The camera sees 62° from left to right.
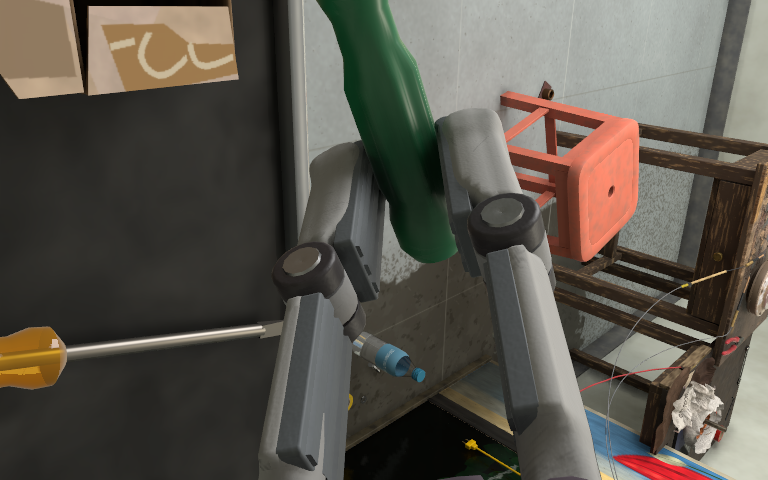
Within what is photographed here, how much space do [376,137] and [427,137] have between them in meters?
0.011

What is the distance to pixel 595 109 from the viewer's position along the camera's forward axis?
2.500 metres

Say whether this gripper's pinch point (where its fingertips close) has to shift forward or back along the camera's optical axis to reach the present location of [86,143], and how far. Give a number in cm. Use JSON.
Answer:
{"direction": "forward", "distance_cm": 11.7}

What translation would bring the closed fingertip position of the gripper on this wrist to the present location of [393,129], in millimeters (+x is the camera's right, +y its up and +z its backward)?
(-4, 14, 2)

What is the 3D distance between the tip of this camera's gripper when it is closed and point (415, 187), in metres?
0.005

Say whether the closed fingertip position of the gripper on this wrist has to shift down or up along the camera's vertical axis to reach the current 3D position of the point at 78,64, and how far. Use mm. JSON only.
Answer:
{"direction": "up", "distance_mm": 41}

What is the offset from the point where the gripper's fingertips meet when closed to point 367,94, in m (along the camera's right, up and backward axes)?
(-0.009, 0.020, 0.005)

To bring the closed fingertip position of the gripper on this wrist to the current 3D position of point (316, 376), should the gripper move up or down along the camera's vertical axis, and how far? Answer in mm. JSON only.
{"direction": "down", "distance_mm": 27}

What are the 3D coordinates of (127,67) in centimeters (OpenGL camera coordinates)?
(-7.6, 5.1, -19.0)

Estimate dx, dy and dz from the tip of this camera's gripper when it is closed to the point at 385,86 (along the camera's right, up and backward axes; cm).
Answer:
(-0.5, 2.1, 0.6)

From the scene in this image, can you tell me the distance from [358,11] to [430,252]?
2.05 inches

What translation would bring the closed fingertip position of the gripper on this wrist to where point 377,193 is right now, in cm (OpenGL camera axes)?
(-0.7, 0.2, -0.7)

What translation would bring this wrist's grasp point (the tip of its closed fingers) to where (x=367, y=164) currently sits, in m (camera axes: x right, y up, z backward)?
(-0.009, 0.008, -0.005)

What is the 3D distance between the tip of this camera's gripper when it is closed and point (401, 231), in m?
0.013

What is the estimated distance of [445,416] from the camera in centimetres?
209.6

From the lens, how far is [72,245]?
253 millimetres

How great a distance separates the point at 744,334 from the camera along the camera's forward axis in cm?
216.8

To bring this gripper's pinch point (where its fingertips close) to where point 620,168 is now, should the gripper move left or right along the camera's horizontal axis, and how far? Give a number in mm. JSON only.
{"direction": "right", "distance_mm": 642}

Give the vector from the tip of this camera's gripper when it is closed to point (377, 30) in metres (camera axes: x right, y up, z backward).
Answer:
(-0.007, 0.031, 0.009)
